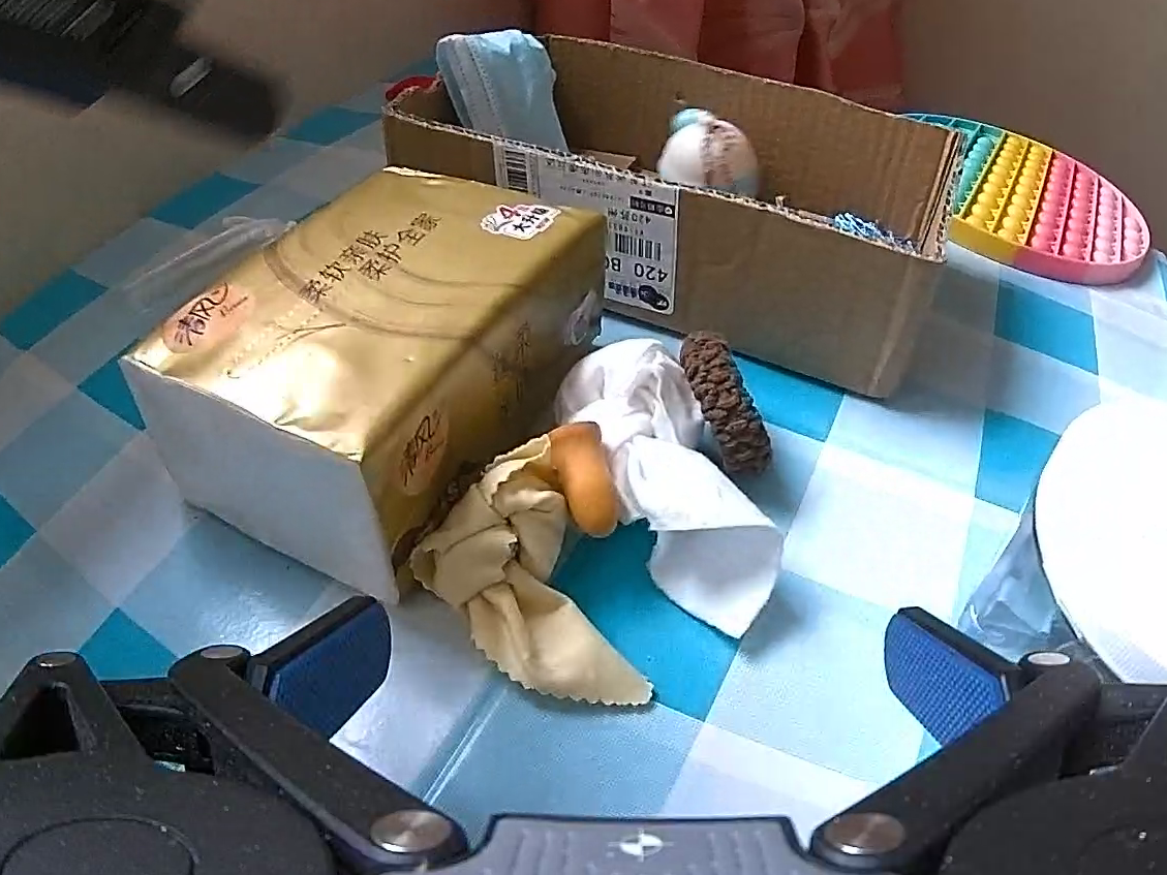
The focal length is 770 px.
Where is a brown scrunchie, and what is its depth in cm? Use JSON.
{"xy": [725, 399], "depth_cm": 22.3}
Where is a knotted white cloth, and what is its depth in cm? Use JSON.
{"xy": [668, 445], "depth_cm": 21.1}
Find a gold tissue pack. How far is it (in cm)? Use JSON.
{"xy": [358, 363], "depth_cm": 18.4}
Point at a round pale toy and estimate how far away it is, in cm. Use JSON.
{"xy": [709, 151], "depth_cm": 32.1}
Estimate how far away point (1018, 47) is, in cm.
90.6
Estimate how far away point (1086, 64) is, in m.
0.874
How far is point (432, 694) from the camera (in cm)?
18.5
